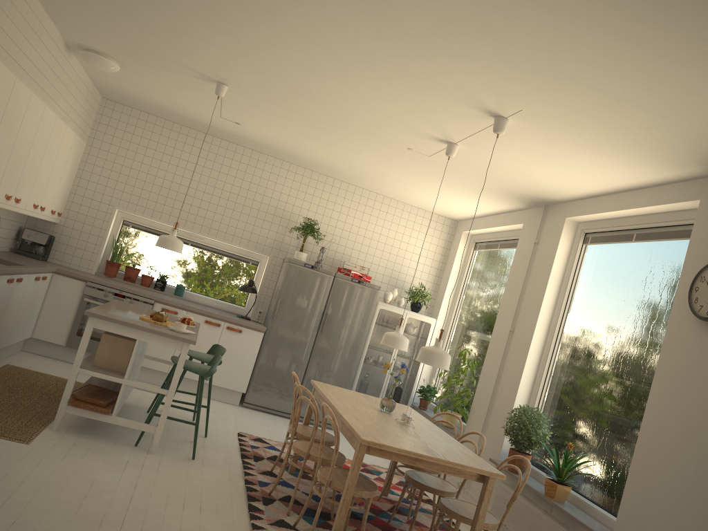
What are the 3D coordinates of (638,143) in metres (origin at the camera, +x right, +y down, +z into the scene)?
(1.75, -0.72, 3.77)

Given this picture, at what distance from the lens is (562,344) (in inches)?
207

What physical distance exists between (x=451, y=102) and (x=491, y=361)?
2.91 m

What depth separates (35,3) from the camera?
444 cm

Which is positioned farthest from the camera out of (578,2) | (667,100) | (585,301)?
(585,301)

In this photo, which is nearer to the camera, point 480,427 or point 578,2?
point 578,2

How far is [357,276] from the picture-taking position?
7.24 m

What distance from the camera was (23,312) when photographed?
580cm

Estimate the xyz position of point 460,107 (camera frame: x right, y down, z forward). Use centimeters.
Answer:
(71, -102, 406)

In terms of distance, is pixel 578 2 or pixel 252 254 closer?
pixel 578 2

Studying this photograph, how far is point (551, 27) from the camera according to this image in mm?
2776

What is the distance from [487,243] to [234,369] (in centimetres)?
331

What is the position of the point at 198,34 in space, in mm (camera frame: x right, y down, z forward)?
(-1060, -1544, 4186)

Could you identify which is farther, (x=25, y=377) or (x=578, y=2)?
(x=25, y=377)

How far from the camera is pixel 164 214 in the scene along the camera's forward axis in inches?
283

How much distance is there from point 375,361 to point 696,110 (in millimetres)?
4820

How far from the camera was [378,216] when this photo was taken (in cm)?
776

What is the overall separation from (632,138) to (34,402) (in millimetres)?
4669

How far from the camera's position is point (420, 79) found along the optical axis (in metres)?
3.81

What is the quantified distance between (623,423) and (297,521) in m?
2.33

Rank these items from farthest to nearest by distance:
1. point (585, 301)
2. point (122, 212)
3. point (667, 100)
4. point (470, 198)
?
point (122, 212) → point (470, 198) → point (585, 301) → point (667, 100)

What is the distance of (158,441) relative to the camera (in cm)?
443

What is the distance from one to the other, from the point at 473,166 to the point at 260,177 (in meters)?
3.05
